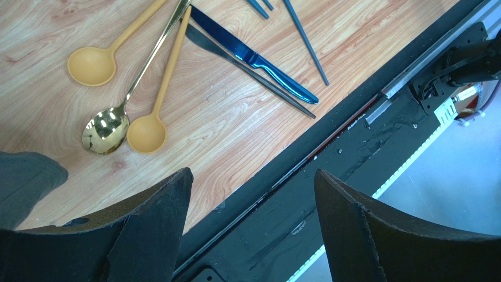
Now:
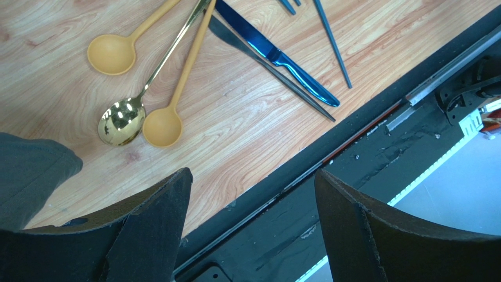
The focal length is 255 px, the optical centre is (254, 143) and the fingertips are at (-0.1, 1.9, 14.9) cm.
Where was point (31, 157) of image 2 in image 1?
[14, 169]
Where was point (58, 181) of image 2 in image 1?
[43, 190]
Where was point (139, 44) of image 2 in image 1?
[119, 55]
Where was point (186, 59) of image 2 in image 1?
[166, 66]
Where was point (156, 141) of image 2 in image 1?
[141, 148]
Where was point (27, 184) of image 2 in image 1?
[12, 193]
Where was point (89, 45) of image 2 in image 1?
[69, 58]
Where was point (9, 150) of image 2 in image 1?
out of view
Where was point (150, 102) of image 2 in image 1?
[133, 110]
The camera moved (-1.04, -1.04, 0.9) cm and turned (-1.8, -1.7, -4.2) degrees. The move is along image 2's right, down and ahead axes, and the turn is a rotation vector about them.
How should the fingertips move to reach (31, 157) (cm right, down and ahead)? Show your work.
In image 1: (14, 169)
Lens distortion: small
With the camera's turn undone = (14, 169) rotated by (1.8, 1.7, 4.2) degrees = (27, 143)
Parallax in y = 143 − 157 = -14 px
Pixels from centre = 143 − 143 = 0 px
Depth = (focal length × move down − pixels from centre × move ahead) / parallax = (255 × (-1.04) − 0 × 0.9) / (-14) = (-265.2 − 0) / (-14) = -265.2 / (-14) = 18.9 cm
Right of the camera ≈ -16.8 cm
Down from the camera ≈ 1.1 cm
Offset = (right, down, depth) − fingertips = (-16.8, 1.1, 18.9) − (-0.1, 1.9, 14.9) = (-16.7, -0.8, 4.0) cm
Between the fingers? no
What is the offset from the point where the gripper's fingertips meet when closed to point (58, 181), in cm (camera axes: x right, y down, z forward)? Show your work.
In image 1: (43, 190)
Lens distortion: small
With the camera's turn undone = (43, 190) rotated by (1.8, 1.7, 4.2) degrees = (54, 166)
Parallax in y = 166 − 181 = -15 px
Pixels from centre = 166 − 143 = 23 px
Depth = (focal length × move down − pixels from centre × move ahead) / parallax = (255 × (-1.04) − 23 × 0.9) / (-15) = (-265.2 − 20.7) / (-15) = -285.9 / (-15) = 19.1 cm
Right of the camera ≈ -14.9 cm
Down from the camera ≈ 2.9 cm
Offset = (right, down, depth) − fingertips = (-14.9, 2.9, 19.1) − (-0.1, 1.9, 14.9) = (-14.8, 1.0, 4.2) cm
Between the fingers? no
